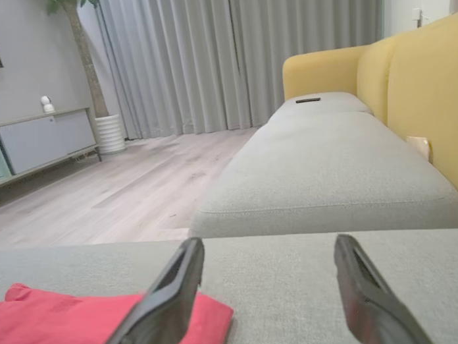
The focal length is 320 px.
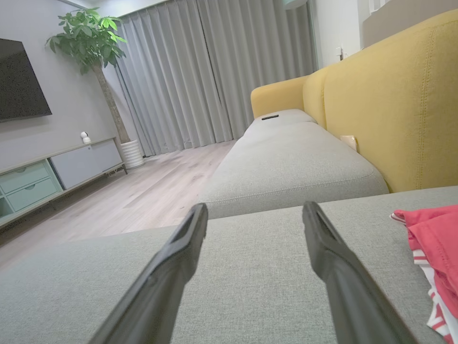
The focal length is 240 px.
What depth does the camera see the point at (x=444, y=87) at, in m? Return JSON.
{"value_m": 0.44}
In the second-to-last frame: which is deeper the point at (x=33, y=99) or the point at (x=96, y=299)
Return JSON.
{"value": "point at (x=33, y=99)"}
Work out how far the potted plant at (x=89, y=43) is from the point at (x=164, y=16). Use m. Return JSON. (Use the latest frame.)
{"value_m": 1.16}
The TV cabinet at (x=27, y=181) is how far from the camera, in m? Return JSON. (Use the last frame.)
{"value_m": 2.02}
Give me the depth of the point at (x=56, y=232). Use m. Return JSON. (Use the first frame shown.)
{"value_m": 1.66}
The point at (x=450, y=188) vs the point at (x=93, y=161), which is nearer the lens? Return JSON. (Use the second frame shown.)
{"value": "point at (x=450, y=188)"}
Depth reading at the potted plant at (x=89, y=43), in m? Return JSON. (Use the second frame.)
{"value_m": 3.15}
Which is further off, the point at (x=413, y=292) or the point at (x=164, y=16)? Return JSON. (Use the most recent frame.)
{"value": "point at (x=164, y=16)"}
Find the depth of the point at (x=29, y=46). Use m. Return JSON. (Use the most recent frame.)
{"value_m": 2.63}
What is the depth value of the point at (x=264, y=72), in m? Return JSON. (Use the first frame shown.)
{"value_m": 3.79}
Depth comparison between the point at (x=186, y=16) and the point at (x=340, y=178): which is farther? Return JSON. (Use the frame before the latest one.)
{"value": "point at (x=186, y=16)"}
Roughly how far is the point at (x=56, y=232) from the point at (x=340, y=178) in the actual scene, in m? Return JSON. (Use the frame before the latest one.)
{"value_m": 1.50}
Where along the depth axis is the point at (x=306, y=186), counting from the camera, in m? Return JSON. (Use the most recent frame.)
{"value_m": 0.62}
